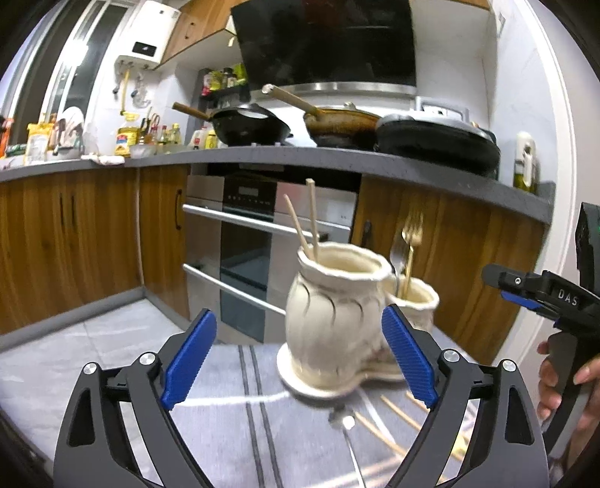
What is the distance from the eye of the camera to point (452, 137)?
0.993 feet

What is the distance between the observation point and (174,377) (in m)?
0.063

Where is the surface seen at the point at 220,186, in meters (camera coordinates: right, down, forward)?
(-0.236, -0.180, 0.638)

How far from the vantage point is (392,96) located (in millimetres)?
828

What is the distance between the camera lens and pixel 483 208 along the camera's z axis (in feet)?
1.111

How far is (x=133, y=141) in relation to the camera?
3.400 feet

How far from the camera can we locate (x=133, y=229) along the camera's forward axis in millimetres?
953

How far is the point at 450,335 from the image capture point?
408 mm

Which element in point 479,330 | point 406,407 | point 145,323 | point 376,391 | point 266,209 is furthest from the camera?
point 145,323

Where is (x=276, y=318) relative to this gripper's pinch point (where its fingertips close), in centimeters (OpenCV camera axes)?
(-6.5, 15.7, 47.5)

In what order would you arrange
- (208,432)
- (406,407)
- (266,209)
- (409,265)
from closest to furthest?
1. (208,432)
2. (406,407)
3. (409,265)
4. (266,209)

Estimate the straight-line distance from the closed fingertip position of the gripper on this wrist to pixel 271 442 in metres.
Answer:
0.141

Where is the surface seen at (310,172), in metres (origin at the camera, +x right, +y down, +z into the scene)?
(0.026, -0.194, 0.571)

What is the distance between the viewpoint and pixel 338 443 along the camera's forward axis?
0.506 feet

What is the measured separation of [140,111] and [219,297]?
1.463m

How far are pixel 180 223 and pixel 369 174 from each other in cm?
67.2

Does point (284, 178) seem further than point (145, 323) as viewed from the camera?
No

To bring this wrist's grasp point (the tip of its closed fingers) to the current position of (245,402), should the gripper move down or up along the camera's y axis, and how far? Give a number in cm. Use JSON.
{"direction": "down", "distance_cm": 12.1}

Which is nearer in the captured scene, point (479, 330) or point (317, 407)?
point (317, 407)

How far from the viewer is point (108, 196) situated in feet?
2.557

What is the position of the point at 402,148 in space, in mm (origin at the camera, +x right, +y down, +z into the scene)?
(197, -192, 385)

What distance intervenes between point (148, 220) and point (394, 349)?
110.7 centimetres

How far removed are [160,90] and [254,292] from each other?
1.584 m

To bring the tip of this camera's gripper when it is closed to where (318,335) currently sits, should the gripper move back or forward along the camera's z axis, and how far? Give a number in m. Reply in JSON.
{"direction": "forward", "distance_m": 0.046}

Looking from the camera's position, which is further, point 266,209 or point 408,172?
point 266,209

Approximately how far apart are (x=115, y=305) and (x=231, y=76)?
145.8cm

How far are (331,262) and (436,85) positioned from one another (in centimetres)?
104.6
